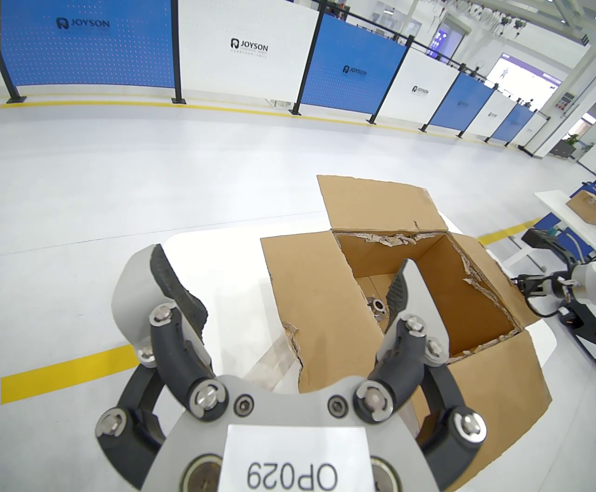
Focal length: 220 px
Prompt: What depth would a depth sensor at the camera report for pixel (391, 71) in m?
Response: 2.90

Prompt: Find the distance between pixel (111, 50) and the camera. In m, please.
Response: 1.78

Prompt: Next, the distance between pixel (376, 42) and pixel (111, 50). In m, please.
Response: 2.86

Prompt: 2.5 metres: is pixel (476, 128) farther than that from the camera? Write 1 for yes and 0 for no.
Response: 1

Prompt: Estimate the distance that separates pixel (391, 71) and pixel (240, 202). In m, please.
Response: 3.06

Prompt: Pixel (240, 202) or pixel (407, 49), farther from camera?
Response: pixel (407, 49)

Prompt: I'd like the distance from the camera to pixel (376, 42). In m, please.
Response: 2.57

